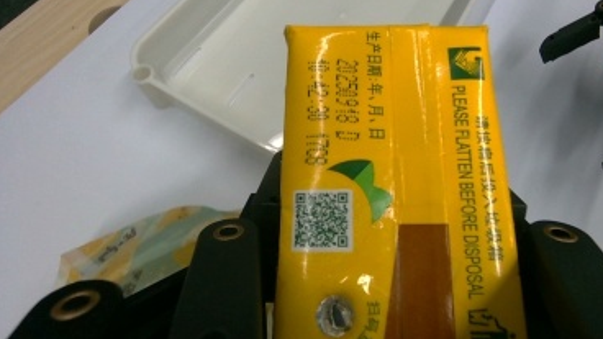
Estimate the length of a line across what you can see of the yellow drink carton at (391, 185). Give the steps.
True size ≈ 4.7 cm
Edge pixels: (281, 185), (507, 185)
Size in pixels = 507 - 281 = 226 px
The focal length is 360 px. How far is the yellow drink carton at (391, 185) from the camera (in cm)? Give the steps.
Depth = focal length · true size / size in pixels = 360 · 4.7 / 226 = 7.5 cm
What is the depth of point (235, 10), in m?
0.331
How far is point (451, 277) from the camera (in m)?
0.069
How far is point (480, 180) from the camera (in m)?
0.074
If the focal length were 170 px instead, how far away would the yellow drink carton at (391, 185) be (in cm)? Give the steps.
Depth = focal length · true size / size in pixels = 170 · 4.7 / 226 = 3.5 cm
